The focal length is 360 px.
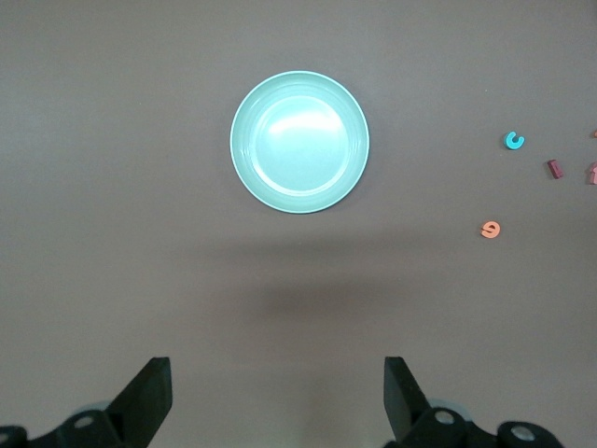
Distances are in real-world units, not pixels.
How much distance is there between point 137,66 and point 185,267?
1.019ft

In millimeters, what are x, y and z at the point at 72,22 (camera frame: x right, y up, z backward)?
(-334, 299, -523)

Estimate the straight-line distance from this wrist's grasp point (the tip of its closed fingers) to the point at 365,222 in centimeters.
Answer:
40.9

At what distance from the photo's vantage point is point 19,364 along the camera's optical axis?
0.632m

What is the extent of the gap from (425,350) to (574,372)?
0.787 feet

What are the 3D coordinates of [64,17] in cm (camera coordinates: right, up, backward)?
(-34.4, 30.6, -52.2)

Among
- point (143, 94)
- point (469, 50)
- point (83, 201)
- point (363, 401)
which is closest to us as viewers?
point (469, 50)

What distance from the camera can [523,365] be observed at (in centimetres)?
58.0

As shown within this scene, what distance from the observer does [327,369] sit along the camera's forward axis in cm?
60.0

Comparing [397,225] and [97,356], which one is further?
[97,356]

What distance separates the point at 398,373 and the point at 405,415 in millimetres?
16

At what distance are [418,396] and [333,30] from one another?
0.511 meters

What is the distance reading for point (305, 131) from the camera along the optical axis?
0.528 metres

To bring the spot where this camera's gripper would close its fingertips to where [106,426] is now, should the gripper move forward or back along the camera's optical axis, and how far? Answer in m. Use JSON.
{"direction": "back", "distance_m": 0.063}

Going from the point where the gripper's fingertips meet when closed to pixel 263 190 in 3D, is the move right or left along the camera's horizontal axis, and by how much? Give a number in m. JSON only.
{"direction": "left", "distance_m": 0.046}

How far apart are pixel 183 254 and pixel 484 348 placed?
0.508m

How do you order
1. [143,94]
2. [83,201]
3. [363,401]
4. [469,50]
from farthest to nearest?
[363,401] > [83,201] > [143,94] > [469,50]

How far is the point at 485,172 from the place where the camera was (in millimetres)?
530

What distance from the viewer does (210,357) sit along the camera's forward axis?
60.9 cm

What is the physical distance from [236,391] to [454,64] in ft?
2.022

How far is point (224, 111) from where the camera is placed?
1.751 feet

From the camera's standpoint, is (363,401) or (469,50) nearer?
(469,50)

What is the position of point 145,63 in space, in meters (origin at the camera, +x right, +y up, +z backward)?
(-0.228, 0.241, -0.527)

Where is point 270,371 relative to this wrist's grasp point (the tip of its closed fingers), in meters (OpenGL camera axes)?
(-0.041, -0.180, -0.443)

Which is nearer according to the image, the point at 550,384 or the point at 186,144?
the point at 186,144

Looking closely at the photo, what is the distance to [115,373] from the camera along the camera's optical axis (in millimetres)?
625

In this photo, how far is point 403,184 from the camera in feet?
1.768
